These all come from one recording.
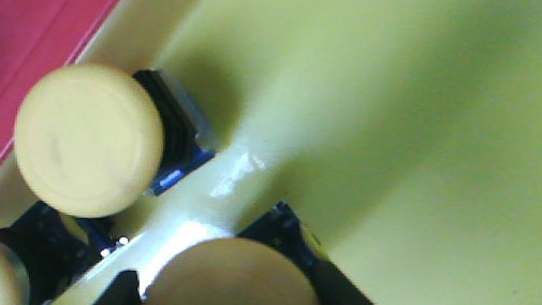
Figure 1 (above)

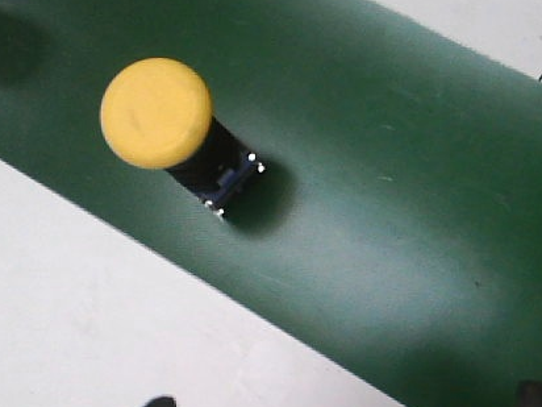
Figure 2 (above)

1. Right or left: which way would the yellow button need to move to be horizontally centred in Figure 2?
right
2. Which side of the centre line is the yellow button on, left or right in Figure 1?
left
